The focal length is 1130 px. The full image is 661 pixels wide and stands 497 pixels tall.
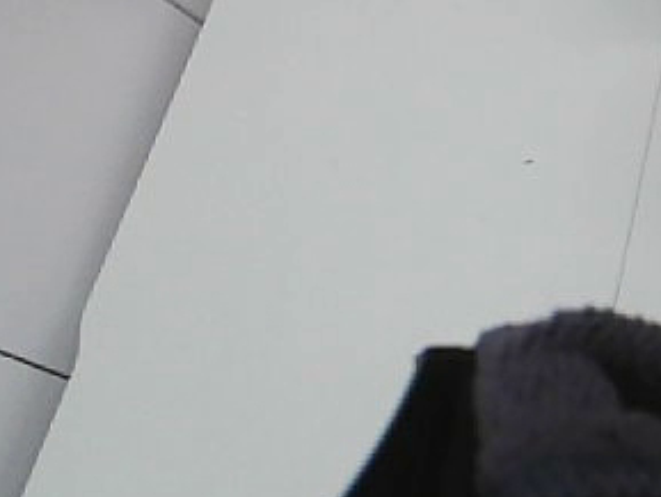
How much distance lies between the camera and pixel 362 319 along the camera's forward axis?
32.27 inches

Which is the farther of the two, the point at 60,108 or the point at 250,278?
the point at 60,108

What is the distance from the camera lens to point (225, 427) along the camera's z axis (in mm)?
879

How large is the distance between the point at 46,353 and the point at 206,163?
0.221m

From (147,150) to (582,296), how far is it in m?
0.604

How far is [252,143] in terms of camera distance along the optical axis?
1.019m

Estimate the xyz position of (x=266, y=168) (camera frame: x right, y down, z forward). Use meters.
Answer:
(-0.055, -0.069, 0.987)

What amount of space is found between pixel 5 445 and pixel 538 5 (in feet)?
1.963

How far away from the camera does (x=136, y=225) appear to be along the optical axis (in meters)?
1.098

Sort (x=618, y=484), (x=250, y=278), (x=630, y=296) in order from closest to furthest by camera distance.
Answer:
(x=618, y=484) < (x=630, y=296) < (x=250, y=278)

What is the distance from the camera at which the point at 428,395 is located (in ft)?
0.344

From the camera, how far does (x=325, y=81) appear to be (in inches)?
38.55

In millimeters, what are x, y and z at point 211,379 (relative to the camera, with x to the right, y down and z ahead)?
(-91, 100, 918)

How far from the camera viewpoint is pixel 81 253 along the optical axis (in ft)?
3.640

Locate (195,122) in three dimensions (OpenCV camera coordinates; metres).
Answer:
(-0.129, -0.121, 1.105)

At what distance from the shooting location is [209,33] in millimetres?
1163

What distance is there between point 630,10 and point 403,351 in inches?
11.04

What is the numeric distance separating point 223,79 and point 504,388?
102.4 centimetres

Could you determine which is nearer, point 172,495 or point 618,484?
point 618,484

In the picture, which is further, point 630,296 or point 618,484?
point 630,296

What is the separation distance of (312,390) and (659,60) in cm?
33.7

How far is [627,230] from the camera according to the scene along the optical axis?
677mm

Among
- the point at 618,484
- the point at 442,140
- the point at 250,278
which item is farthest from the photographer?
the point at 250,278
